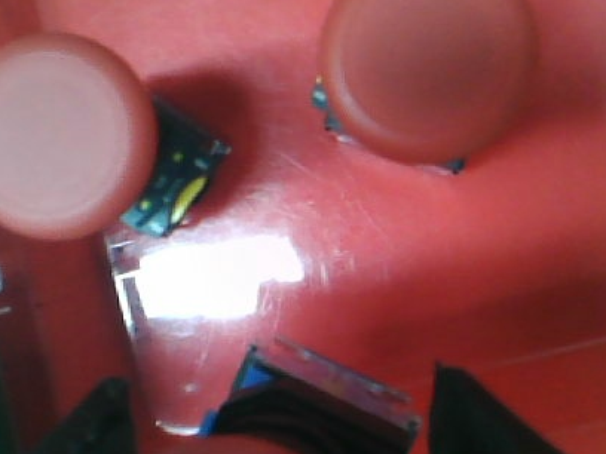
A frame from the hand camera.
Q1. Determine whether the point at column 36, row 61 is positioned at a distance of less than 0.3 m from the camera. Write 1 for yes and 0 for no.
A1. 1

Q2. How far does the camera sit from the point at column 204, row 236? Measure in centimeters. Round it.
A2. 21

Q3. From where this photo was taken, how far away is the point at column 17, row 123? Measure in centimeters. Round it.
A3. 13

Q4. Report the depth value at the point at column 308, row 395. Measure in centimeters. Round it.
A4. 11

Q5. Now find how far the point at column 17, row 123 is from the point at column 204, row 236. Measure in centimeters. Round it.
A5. 8

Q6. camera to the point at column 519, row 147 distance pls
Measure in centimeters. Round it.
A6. 20

